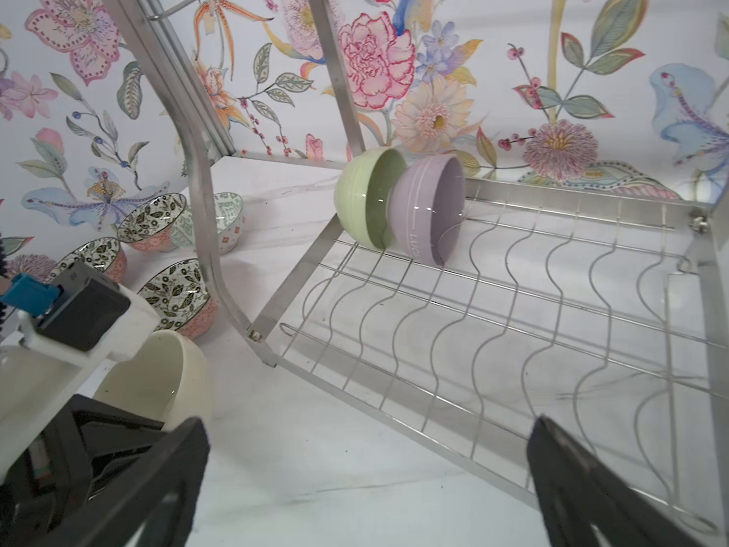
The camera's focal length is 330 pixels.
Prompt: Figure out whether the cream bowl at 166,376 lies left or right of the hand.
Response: left

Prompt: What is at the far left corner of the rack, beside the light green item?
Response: A purple bowl

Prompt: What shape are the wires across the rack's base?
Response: Many of the wires are wavy, with curves along their length.

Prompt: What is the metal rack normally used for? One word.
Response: Drying

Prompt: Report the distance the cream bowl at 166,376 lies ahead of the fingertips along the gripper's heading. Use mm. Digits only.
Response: 172

